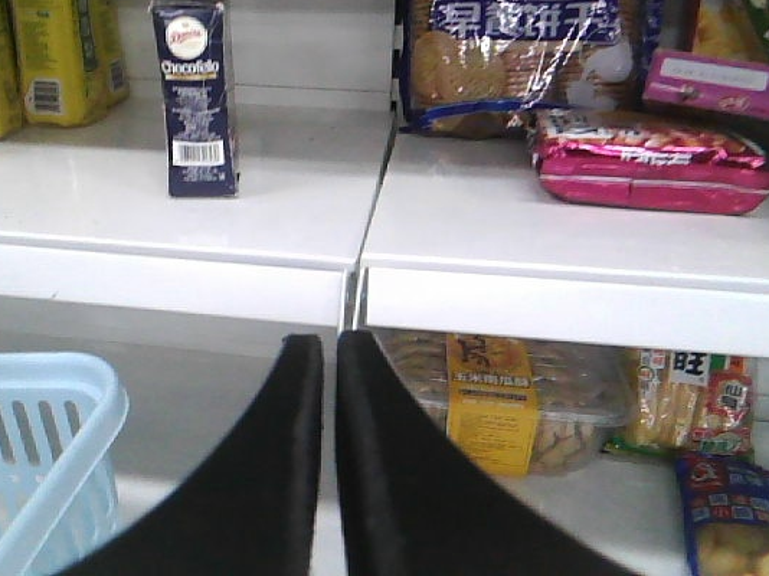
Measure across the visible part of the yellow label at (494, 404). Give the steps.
Real size ≈ 7.1 cm
Opposite edges: (450, 404), (536, 404)
Apparent size = 536 − 450 = 86 px
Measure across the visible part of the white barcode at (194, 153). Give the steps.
Real size ≈ 3.2 cm
Opposite edges: (172, 153), (223, 153)
Apparent size = 223 − 172 = 51 px
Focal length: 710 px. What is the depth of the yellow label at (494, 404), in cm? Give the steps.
Depth = focal length × real size ÷ apparent size = 710 × 7.1 ÷ 86 = 58.6 cm
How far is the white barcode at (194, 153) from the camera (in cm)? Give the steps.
Depth = focal length × real size ÷ apparent size = 710 × 3.2 ÷ 51 = 44.5 cm
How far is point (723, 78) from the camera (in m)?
0.44
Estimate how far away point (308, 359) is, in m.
0.10
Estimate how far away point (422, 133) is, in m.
0.58
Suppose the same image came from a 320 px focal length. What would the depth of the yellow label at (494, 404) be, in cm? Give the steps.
Depth = focal length × real size ÷ apparent size = 320 × 7.1 ÷ 86 = 26.4 cm
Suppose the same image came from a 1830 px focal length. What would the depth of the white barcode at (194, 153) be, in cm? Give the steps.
Depth = focal length × real size ÷ apparent size = 1830 × 3.2 ÷ 51 = 114.8 cm
